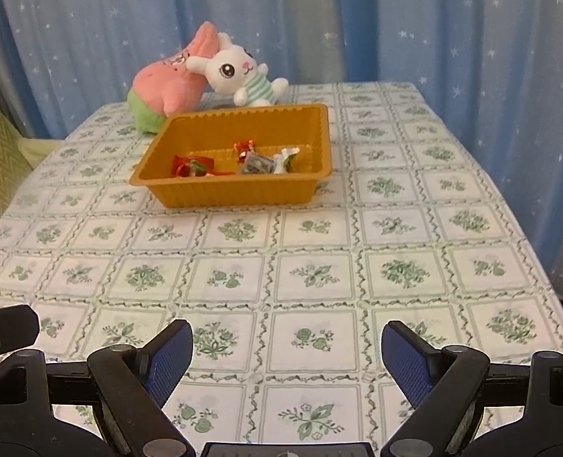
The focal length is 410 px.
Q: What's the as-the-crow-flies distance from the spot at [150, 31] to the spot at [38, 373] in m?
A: 1.217
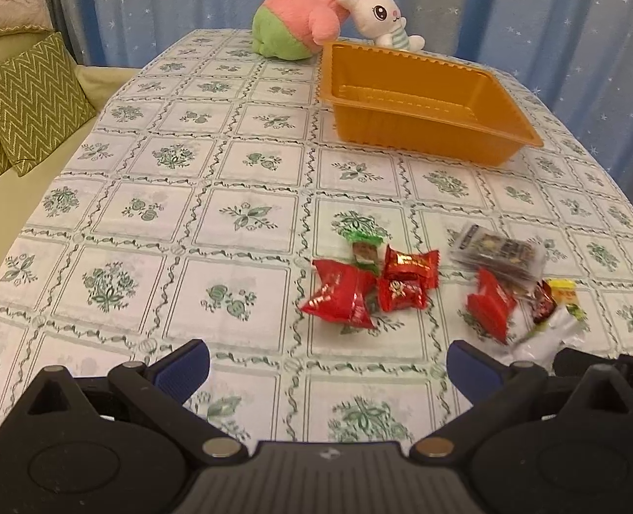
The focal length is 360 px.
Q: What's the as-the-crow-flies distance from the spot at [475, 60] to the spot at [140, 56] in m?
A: 1.097
